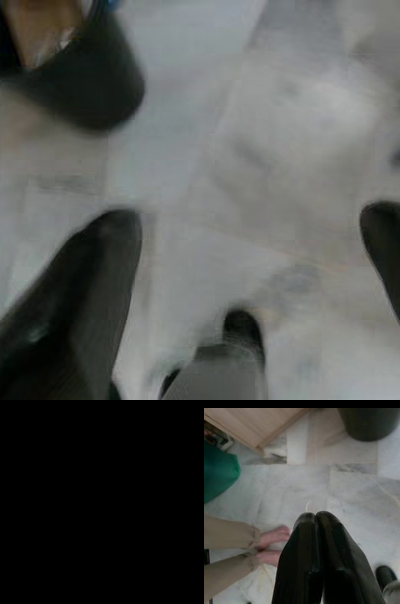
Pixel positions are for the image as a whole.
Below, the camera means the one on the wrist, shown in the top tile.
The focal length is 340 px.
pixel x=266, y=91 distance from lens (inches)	28.0
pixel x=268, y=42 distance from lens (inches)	29.0
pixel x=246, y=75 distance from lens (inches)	28.8
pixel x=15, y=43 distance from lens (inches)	27.8
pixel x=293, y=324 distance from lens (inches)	23.3
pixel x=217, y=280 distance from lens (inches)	25.1
